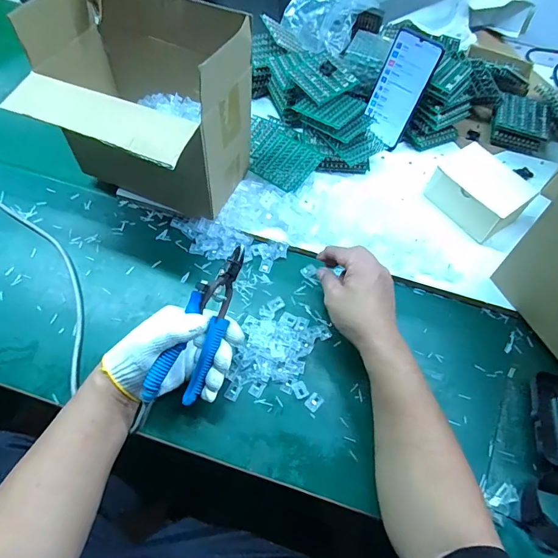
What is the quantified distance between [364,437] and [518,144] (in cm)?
56.8

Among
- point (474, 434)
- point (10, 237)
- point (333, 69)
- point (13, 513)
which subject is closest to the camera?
point (13, 513)

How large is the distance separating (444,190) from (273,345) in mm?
340

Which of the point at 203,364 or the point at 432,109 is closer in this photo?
the point at 203,364

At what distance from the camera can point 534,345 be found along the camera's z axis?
54.4 centimetres

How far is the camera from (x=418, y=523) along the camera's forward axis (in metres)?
0.41

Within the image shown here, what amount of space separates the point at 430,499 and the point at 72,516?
1.150ft

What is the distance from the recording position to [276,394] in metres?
0.51

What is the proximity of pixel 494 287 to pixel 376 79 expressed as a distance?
374 mm

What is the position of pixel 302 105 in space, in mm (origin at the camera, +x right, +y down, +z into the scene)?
(36, -268, 643)

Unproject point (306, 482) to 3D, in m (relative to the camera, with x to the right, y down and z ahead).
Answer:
(0.030, 0.228, 0.465)

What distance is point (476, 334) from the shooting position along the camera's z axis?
56.3cm

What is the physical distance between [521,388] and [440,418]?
174mm

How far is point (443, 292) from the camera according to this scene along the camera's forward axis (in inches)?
22.88

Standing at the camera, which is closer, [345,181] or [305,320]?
[305,320]

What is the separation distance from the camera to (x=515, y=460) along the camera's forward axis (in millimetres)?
485

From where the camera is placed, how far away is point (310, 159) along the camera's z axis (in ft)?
2.08

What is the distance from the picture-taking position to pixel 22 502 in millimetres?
387

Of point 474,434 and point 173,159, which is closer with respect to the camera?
point 173,159

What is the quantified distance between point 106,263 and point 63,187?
0.522 ft

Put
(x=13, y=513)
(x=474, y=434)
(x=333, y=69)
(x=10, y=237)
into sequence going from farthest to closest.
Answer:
(x=333, y=69) > (x=10, y=237) > (x=474, y=434) > (x=13, y=513)

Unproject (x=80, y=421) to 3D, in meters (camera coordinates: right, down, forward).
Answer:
(-0.204, 0.146, 0.427)

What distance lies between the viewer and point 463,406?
20.32 inches
